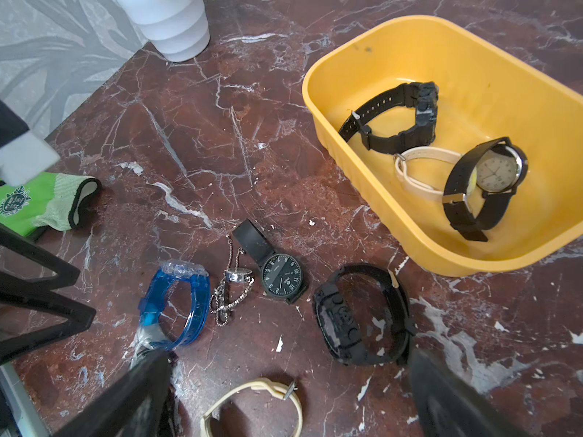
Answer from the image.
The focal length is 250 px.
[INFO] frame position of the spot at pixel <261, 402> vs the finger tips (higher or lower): Lower.
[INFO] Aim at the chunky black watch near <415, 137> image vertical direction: Up.
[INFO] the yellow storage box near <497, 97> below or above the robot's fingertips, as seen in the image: Above.
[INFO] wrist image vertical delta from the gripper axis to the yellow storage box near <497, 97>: Up: 81mm.
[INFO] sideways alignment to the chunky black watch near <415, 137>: Right: 123mm.
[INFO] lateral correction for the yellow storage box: Right: 197mm.
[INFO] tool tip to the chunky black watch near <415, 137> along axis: 186mm.
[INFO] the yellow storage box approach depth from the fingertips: 194mm.
